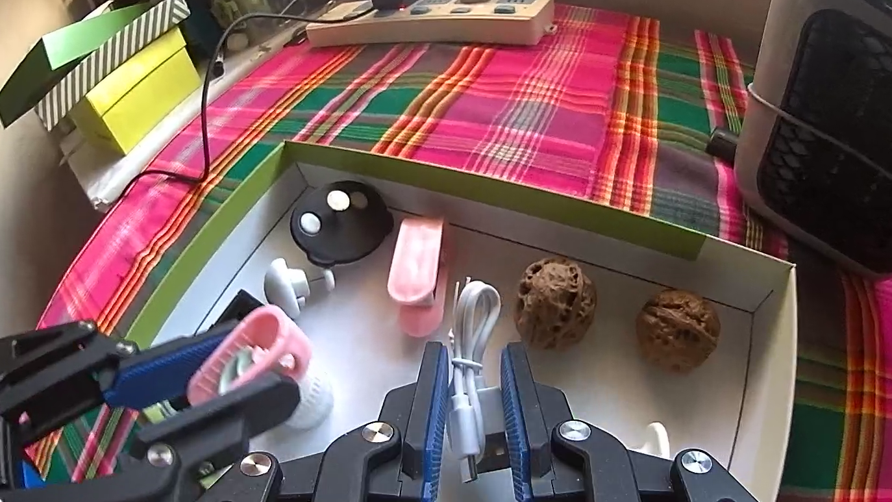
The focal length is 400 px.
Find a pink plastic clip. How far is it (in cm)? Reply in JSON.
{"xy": [416, 283], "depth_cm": 13.6}
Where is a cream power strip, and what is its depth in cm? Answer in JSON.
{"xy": [506, 19], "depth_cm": 27.8}
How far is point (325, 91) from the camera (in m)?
0.29
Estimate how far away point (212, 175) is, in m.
0.25
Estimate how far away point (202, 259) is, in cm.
15.9
